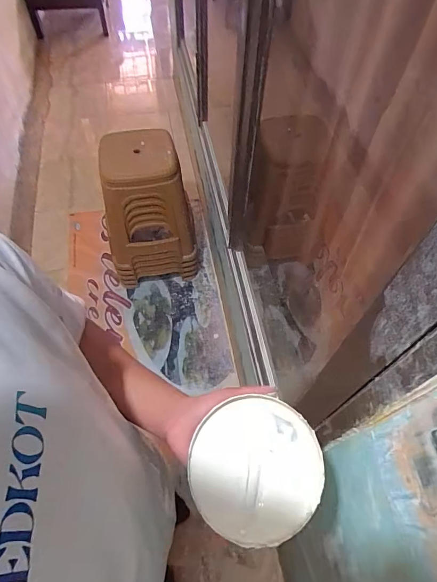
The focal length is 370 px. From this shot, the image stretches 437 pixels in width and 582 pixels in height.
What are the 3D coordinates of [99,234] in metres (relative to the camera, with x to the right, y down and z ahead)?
(-0.566, -0.268, 1.783)

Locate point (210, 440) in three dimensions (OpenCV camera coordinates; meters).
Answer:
(-0.009, 0.169, 0.422)

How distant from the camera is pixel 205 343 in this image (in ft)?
5.133

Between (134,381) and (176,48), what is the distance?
1.988 meters

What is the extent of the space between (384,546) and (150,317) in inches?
49.91

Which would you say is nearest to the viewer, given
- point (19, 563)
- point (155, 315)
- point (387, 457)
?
point (19, 563)

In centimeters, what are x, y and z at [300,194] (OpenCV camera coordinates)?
(33.1, -38.9, 151.2)

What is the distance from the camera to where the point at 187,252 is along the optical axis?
1.548 meters

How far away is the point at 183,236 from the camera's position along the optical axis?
147.4cm

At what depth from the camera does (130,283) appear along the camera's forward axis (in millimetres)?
1645

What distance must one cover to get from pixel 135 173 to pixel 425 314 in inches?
45.55

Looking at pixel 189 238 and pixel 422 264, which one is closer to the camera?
pixel 422 264

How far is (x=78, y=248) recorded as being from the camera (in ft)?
5.922

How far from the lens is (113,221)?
137.8 centimetres

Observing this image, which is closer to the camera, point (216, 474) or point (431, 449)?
point (431, 449)

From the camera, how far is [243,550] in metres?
1.225

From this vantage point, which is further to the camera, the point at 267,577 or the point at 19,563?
the point at 267,577

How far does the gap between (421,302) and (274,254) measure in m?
1.302

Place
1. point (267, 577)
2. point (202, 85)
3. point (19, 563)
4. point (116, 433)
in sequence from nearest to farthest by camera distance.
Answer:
1. point (19, 563)
2. point (116, 433)
3. point (267, 577)
4. point (202, 85)

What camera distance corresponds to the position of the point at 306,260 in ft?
5.810

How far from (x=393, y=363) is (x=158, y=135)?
1149mm

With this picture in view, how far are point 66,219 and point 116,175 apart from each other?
76.9 cm

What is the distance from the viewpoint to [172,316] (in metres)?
1.618
